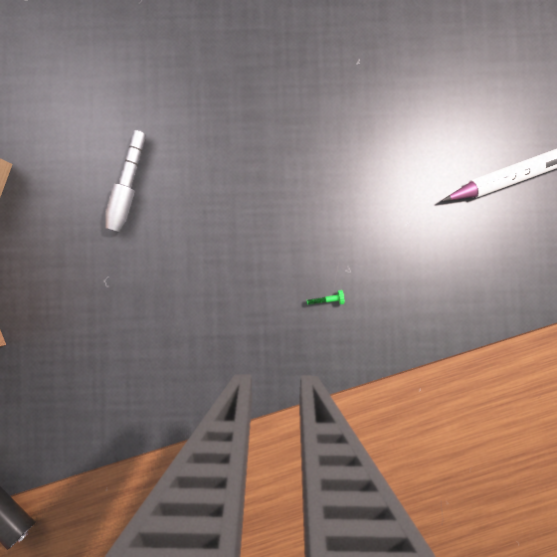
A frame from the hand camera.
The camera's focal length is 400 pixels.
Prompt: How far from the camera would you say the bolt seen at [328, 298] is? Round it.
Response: 20 centimeters.

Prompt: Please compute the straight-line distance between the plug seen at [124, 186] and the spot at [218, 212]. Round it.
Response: 5 centimeters.

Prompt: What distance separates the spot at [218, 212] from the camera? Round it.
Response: 21 centimeters.

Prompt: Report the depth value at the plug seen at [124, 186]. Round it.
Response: 20 centimeters.

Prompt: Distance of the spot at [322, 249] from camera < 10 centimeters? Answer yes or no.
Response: No.

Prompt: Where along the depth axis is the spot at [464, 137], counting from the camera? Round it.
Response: 21 centimeters.

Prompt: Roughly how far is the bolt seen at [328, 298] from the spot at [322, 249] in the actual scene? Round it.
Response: 3 centimeters.

